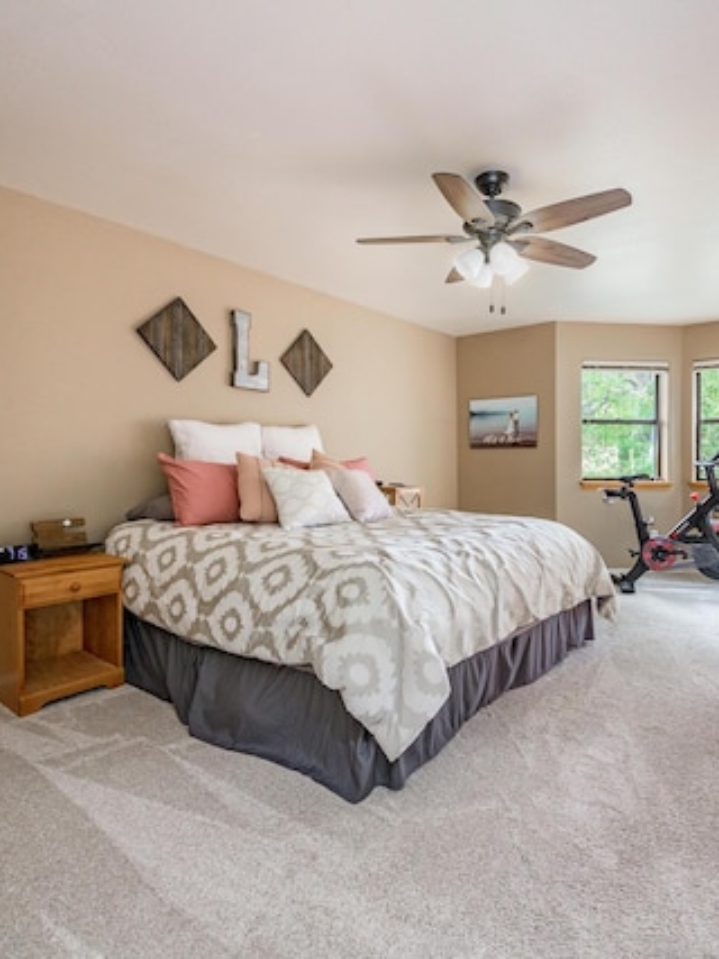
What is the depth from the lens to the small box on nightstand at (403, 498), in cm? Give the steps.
Opposite edges: (379, 489), (422, 493)
Physical size across the view ~ 35.0 cm
Apparent size = sqrt((422 - 379)**2 + (493 - 489)**2) = 43 px
Focal length ~ 570 px
Depth = focal length * physical size / apparent size = 570 * 35.0 / 43 = 464.0 cm
